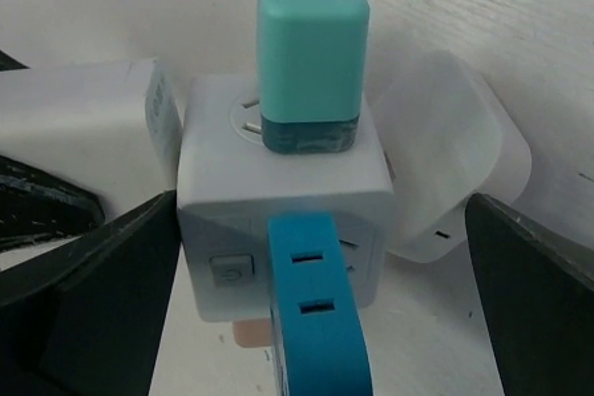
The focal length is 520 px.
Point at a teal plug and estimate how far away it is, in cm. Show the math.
Location: (311, 43)
Endpoints: (258, 50), (364, 52)
Apparent size = √((364 - 258)² + (52 - 50)²) = 106 px
Actual size ≈ 2.5 cm
Depth = focal length · actual size / apparent size = 520 · 2.5 / 106 = 12.3 cm
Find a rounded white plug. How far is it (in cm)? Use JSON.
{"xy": [447, 149], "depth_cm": 16.2}
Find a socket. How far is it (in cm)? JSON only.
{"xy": [214, 182], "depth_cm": 13.6}
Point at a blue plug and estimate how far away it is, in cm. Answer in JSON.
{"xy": [316, 348], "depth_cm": 10.1}
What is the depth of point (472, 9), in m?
0.195
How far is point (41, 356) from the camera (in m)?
0.077
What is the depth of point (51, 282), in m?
0.084
